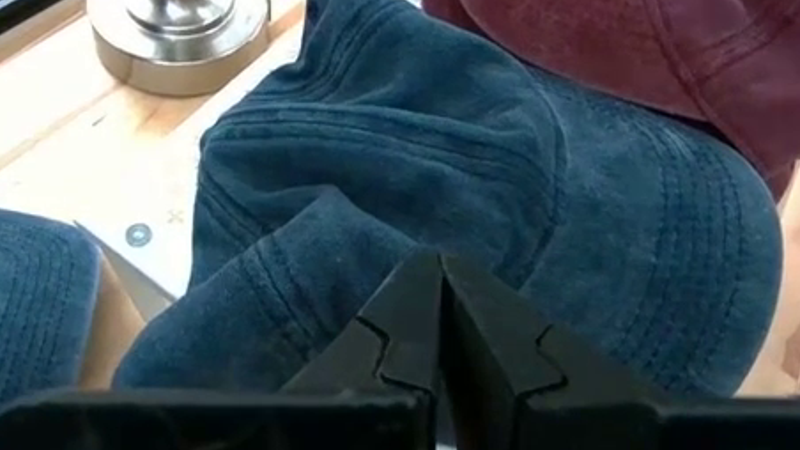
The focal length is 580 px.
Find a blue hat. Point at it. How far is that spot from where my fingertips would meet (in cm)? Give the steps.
Where the fingertips would meet: at (433, 281), depth ≈ 11.0 cm
Blue hat: at (407, 146), depth ≈ 18.7 cm
Ahead = object depth - fingertip depth = 18.7 - 11.0 = 7.7 cm
Right of the fingertips ≈ -0.1 cm
Down from the fingertips ≈ -3.1 cm
Straight-line distance = sqrt(ahead^2 + right^2 + down^2) = sqrt(7.7^2 + (-0.1)^2 + (-3.1)^2) = 8.3 cm
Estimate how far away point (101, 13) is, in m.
0.410
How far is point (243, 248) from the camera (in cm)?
20.6
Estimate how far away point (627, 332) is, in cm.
18.5
